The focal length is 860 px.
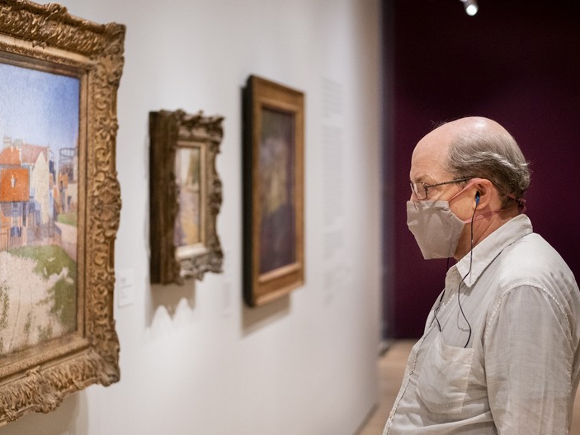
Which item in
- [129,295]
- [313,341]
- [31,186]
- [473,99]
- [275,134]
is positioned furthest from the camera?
[313,341]

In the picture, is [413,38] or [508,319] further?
[413,38]

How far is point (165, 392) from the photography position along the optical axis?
356 centimetres

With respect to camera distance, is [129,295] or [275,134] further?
[275,134]

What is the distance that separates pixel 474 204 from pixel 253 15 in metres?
2.46

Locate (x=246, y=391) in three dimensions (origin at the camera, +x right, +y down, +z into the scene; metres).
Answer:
(-0.22, 0.89, 4.42)

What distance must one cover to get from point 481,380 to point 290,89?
9.75 feet

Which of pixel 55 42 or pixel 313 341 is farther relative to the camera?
pixel 313 341

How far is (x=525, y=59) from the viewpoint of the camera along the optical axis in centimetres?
394

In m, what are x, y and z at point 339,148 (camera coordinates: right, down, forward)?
(0.35, -0.50, 6.18)

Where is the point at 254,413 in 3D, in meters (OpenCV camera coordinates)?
(-0.19, 1.03, 4.52)

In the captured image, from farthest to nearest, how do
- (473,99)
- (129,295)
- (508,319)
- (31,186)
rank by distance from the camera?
(473,99) → (129,295) → (31,186) → (508,319)

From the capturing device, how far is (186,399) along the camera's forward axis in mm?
3759

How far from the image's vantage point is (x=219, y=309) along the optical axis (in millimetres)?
4095

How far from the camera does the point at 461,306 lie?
230 cm

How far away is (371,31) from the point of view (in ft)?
22.9

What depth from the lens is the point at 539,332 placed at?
2056mm

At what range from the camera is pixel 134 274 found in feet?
10.8

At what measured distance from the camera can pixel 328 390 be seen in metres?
5.91

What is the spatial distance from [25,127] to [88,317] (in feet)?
2.31

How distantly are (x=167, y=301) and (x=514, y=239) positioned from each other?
66.7 inches

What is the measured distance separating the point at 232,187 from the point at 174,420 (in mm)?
1200

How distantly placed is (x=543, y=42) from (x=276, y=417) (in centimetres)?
245
